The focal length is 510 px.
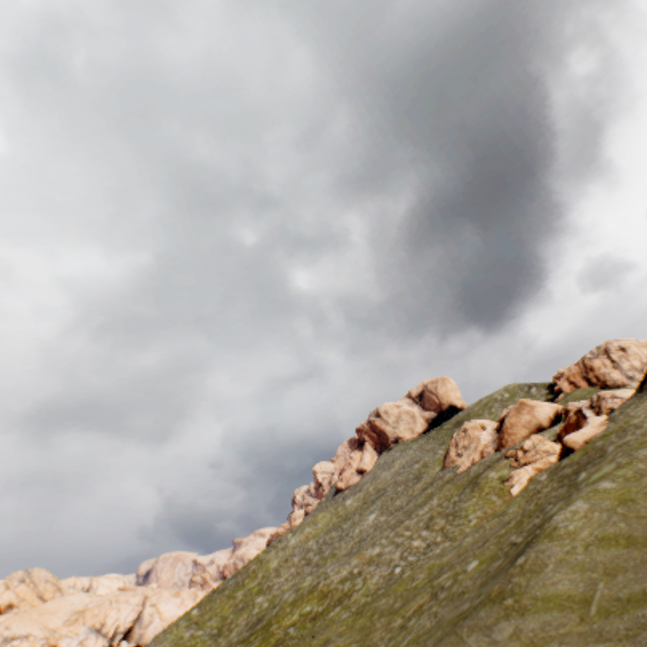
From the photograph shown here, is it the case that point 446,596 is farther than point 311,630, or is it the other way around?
point 311,630

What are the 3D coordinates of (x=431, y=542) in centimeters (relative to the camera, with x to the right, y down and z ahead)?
(1032, 2037, 4766)

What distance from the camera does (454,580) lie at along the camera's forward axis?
26528 mm

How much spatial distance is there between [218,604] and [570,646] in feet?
248

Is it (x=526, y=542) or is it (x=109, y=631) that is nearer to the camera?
(x=526, y=542)

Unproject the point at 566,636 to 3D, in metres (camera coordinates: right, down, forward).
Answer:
(5.56, 7.11, 11.44)

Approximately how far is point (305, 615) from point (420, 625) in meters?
27.5

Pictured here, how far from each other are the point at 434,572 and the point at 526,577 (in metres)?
18.5

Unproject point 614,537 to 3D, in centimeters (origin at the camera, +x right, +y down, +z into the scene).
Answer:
(901, 659, 1530)

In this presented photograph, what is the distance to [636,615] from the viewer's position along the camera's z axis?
411 inches

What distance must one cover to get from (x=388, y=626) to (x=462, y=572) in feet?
15.4

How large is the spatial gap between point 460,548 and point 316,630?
12.9m

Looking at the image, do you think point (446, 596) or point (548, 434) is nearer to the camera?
point (446, 596)

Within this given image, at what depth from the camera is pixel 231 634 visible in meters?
64.6

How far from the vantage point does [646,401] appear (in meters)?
30.5

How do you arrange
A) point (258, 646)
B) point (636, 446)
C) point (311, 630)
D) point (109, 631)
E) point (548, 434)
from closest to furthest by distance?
point (636, 446) → point (311, 630) → point (258, 646) → point (548, 434) → point (109, 631)

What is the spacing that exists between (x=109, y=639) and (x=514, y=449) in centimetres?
6461

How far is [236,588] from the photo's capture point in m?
77.8

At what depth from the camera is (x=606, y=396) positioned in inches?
2034

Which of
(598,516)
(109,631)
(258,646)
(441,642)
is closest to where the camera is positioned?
(441,642)

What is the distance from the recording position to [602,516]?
17082 millimetres

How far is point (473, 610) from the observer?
53.9ft

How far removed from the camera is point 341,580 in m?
50.6
